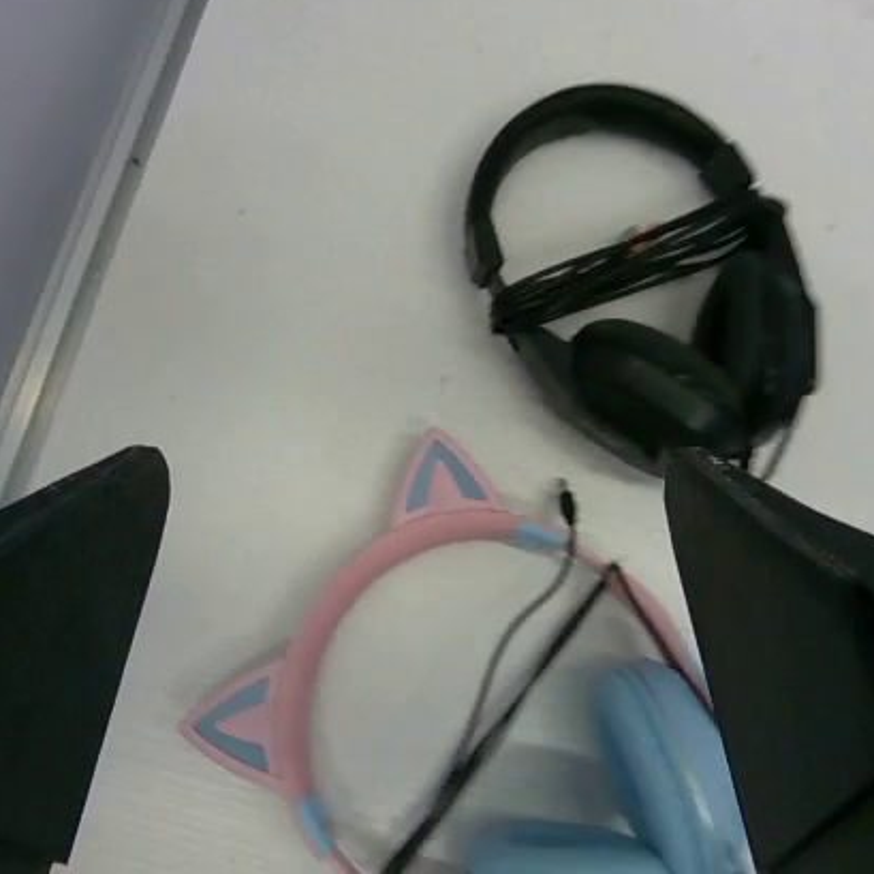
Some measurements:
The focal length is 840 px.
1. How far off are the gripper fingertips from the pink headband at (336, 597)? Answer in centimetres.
24.6 centimetres in a straight line.
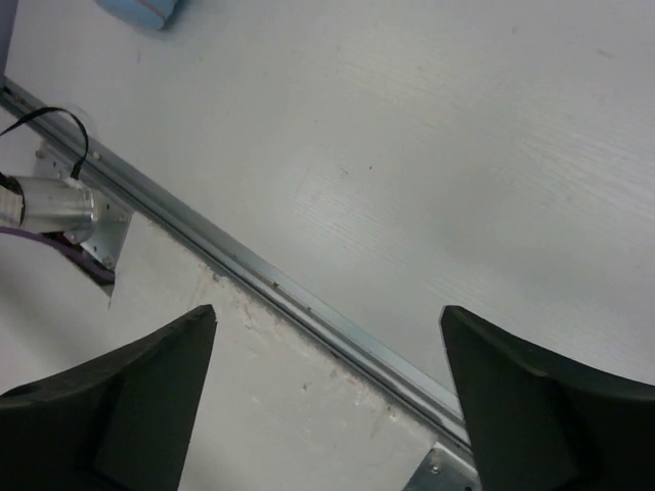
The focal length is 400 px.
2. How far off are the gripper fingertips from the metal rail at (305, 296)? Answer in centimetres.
24.4 centimetres in a straight line.
